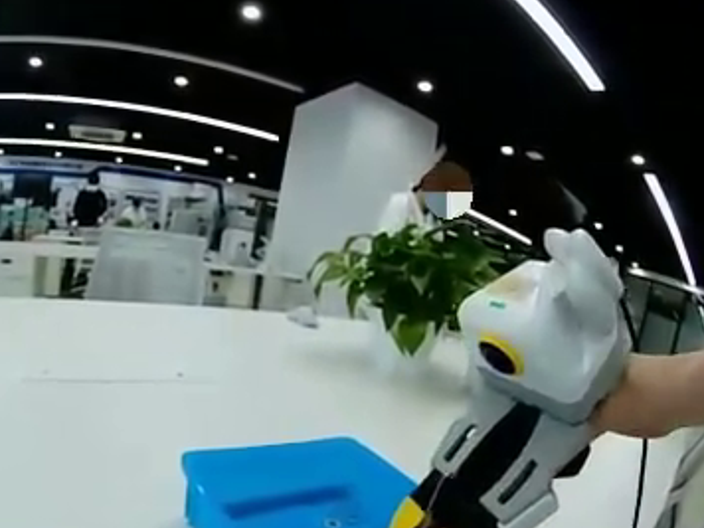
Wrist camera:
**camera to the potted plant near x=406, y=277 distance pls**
Its depth is about 778 millimetres.

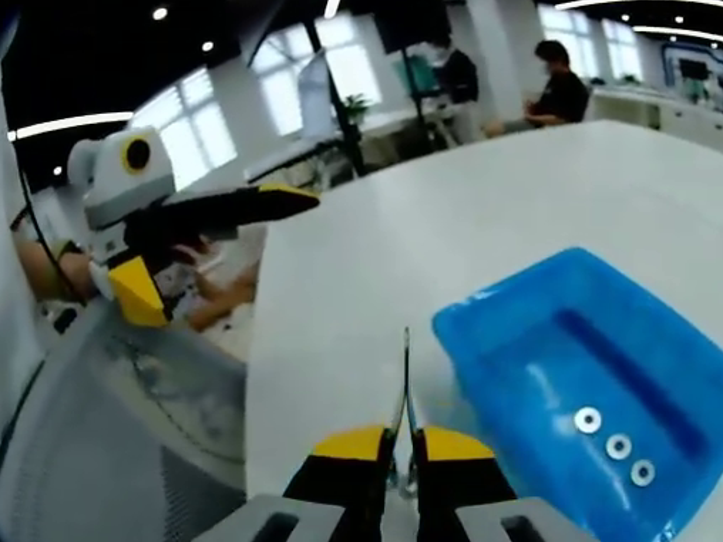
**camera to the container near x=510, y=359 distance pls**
Its depth is about 182 millimetres.

